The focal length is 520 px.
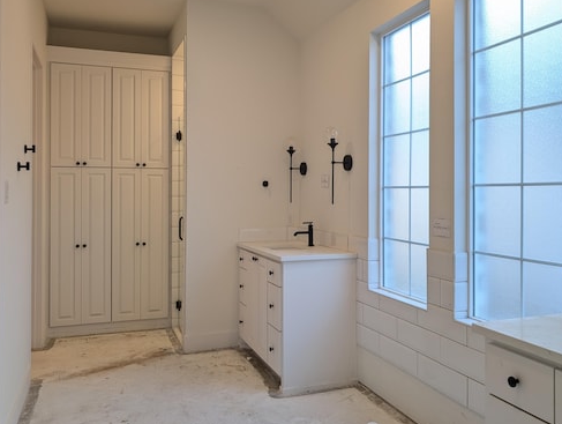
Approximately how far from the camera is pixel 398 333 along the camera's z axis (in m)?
3.02

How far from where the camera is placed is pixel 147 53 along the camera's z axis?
5.31m

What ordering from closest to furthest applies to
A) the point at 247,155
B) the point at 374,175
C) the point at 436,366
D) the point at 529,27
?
the point at 529,27
the point at 436,366
the point at 374,175
the point at 247,155

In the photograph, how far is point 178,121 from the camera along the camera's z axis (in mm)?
4901

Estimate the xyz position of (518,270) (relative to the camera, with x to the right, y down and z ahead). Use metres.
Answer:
(1.07, 0.26, 2.28)

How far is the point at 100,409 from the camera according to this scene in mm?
3201

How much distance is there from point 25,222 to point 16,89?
2.88ft

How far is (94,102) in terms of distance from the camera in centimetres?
478

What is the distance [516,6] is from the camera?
2272mm

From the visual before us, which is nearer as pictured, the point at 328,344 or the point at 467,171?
the point at 467,171

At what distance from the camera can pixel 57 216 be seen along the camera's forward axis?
473 cm

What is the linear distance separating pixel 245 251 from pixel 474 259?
2.05m

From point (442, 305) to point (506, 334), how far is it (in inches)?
46.0

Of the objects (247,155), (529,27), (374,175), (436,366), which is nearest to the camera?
(529,27)

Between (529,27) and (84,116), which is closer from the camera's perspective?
(529,27)

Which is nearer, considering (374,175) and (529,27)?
(529,27)

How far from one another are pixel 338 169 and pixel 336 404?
160cm

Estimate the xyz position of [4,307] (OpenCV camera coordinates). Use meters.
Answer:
(-1.33, 0.46, 2.59)

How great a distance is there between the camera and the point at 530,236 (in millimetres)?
2209

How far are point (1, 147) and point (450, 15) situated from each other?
7.38 feet

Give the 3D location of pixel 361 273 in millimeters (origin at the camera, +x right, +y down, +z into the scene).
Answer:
(541, 407, 3444)

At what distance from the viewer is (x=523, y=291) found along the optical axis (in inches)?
88.6

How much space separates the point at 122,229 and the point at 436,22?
3421 mm
